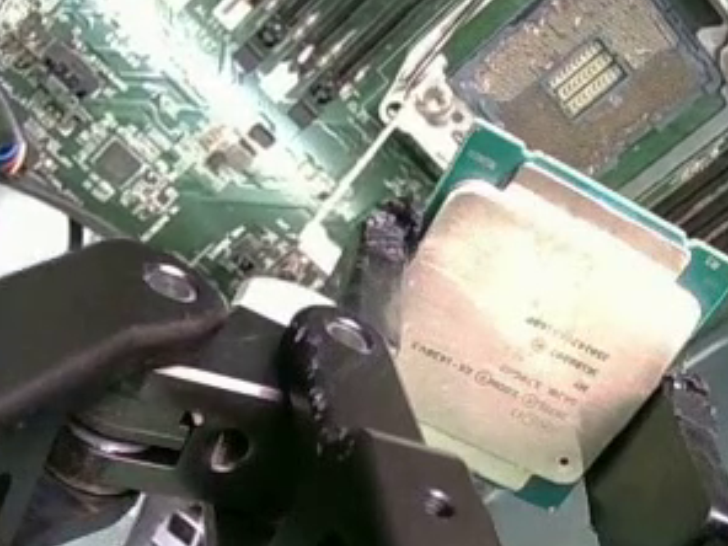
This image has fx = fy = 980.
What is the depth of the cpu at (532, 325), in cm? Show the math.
Actual span ≈ 4.2 cm
Opposite edges: (414, 258), (651, 393)
Span in pixels = √((651 - 414)² + (393 - 258)²) = 273 px
Distance = focal length · actual span / span in pixels = 980 · 4.2 / 273 = 15.1 cm
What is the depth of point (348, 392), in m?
0.103
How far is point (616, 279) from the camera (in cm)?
14.1
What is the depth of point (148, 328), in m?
0.097
